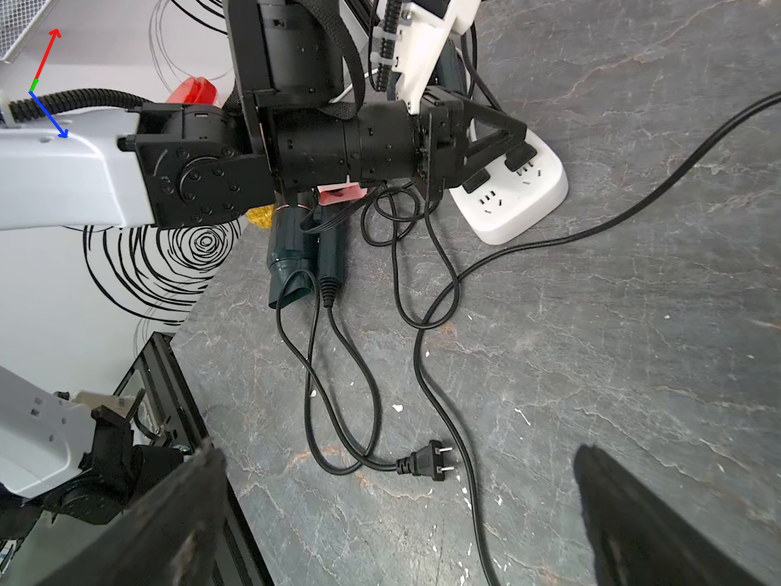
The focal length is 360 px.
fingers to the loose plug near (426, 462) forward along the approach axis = 13.2 cm.
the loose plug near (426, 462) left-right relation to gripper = Right.
